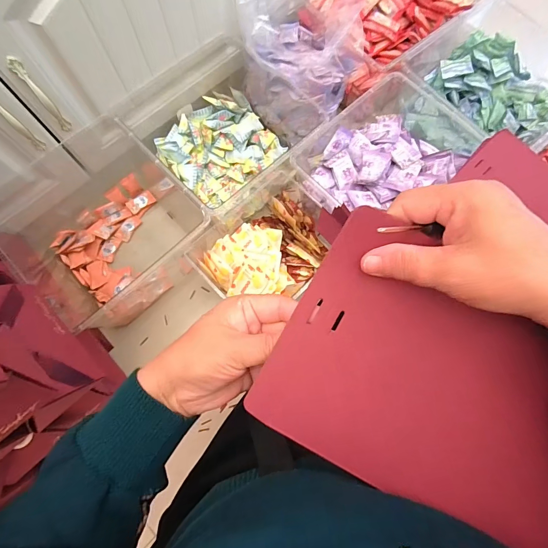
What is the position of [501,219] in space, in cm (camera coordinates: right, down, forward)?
(12.2, -2.9, 17.7)

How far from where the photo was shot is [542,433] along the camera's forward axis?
225mm

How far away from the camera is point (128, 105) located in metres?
0.613

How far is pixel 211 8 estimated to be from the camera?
1.988 ft

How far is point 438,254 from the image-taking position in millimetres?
199

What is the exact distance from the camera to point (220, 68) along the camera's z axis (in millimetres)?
723

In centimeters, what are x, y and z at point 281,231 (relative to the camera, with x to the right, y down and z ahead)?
(1.4, -8.7, 67.0)

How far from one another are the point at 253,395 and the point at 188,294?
1.690 ft

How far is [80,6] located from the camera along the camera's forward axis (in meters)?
0.459

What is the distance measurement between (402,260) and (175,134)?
0.654m

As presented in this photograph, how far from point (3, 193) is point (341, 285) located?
64.0 cm

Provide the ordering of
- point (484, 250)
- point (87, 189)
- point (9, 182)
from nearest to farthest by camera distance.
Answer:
point (484, 250)
point (9, 182)
point (87, 189)

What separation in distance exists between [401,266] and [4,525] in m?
0.310

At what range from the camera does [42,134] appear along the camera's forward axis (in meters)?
0.548

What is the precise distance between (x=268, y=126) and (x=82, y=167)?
405 millimetres

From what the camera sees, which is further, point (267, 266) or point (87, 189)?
point (87, 189)

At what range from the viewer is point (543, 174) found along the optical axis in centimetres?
55.4

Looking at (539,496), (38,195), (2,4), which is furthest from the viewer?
(38,195)

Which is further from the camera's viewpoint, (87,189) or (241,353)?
(87,189)

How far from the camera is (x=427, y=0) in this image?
73.0 centimetres

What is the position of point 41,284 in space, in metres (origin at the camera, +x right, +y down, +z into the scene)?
(-0.486, 0.023, 0.689)

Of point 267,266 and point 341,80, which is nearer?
point 267,266

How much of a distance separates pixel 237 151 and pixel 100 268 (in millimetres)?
398
